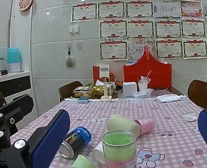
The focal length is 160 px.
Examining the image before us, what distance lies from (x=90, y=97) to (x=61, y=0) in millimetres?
1122

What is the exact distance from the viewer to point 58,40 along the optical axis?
1.605 meters

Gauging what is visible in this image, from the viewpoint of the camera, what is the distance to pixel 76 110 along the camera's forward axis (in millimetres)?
878

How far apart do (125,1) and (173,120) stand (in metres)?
1.244

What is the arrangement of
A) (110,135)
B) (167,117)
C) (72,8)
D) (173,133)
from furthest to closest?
(72,8)
(167,117)
(173,133)
(110,135)

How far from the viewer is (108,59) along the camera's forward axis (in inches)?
60.76

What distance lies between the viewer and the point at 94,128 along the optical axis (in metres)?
0.646

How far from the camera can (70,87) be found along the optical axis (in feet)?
4.285

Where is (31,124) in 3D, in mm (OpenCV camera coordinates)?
(-339, 192, 675)

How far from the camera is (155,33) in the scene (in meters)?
1.418

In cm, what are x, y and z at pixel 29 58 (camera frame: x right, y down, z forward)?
(-85.3, -25.8, 168.3)

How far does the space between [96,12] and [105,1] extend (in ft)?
0.463

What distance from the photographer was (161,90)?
117.2cm

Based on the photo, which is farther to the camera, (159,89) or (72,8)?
(72,8)

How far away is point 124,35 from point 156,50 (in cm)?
34.4

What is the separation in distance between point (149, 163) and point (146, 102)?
0.575 meters

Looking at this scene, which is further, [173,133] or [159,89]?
[159,89]

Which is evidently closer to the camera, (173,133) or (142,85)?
(173,133)

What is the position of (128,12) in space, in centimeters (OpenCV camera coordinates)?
(22.9, -69.0, 142.9)

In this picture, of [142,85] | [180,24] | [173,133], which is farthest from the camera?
[180,24]

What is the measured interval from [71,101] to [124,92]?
1.272 feet

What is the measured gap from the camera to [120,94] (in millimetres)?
1161

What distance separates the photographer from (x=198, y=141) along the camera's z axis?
17.32 inches
